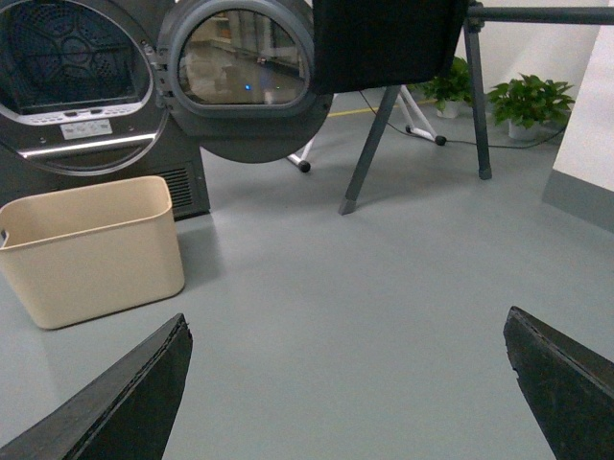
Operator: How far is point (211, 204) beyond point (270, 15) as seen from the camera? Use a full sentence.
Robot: Point (211, 204) sits deeper in the scene than point (270, 15), by 46.3 centimeters.
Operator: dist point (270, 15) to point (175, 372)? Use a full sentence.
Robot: Measured point to point, point (270, 15) and point (175, 372) are 103.0 centimeters apart.
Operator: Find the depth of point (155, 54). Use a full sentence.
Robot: The camera sees point (155, 54) at a depth of 96.3 centimeters.
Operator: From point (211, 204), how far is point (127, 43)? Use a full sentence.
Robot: The actual distance between point (211, 204) and point (127, 43) is close to 56.7 centimeters.
